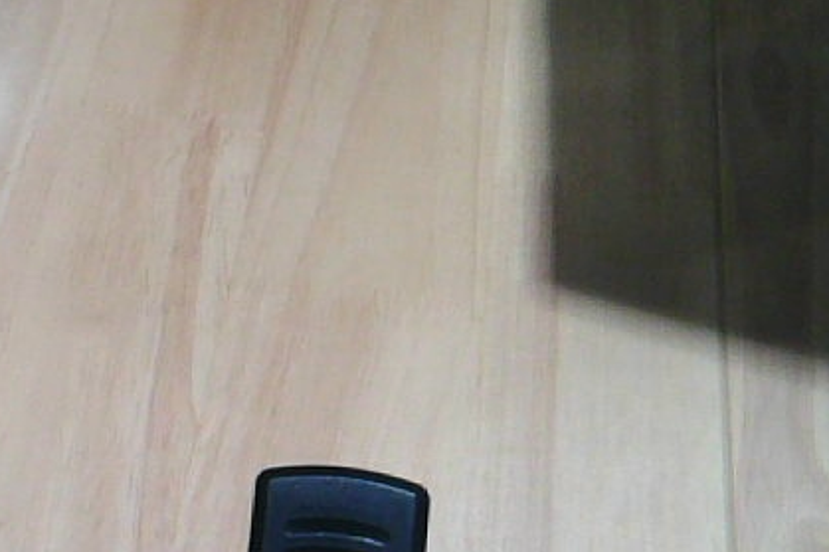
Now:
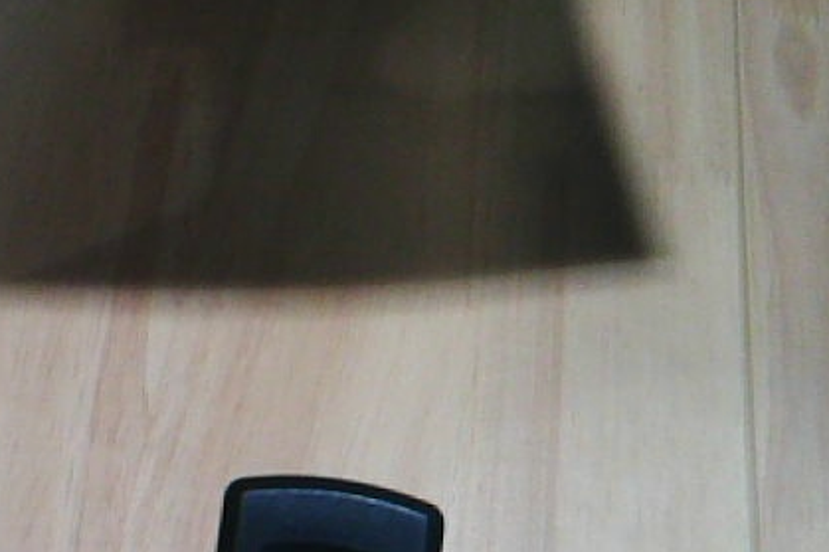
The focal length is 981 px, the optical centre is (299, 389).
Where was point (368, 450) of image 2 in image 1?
[386, 446]
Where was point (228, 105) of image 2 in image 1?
[256, 147]
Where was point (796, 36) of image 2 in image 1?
[771, 58]
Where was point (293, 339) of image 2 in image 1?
[319, 352]
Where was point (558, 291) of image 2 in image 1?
[553, 302]
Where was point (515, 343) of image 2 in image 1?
[514, 348]
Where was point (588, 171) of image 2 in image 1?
[579, 191]
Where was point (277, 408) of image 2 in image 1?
[306, 413]
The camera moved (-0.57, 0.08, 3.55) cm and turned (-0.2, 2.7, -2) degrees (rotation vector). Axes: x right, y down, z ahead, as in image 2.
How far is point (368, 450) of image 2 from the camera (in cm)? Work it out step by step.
In image 1: (386, 446)
Lens distortion: small
Corrected for the turn = (386, 446) rotated by (0.2, -2.7, 2) degrees = (338, 445)
Shift in x = 338 − 368 = -30 px
Pixels from centre = 338 − 299 = 39 px
Depth = (focal length × move right − pixels from centre × move ahead) ÷ shift = (981 × (-0.57) − 39 × 3.55) ÷ (-30) = (-559.17 − 138.45) ÷ (-30) = -697.62 ÷ (-30) = 23.3 cm
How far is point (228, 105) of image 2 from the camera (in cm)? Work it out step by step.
In image 1: (256, 147)
Lens distortion: small
Corrected for the turn = (256, 147) rotated by (0.2, -2.7, 2) degrees = (218, 140)
Shift in y = 140 − 105 = 35 px
Pixels from centre = 140 − 389 = -249 px
Depth = (focal length × move down − pixels from centre × move ahead) ÷ shift = (981 × 0.08 − (-249) × 3.55) ÷ 35 = (78.48 − (-883.95)) ÷ 35 = 962.43 ÷ 35 = 27.5 cm
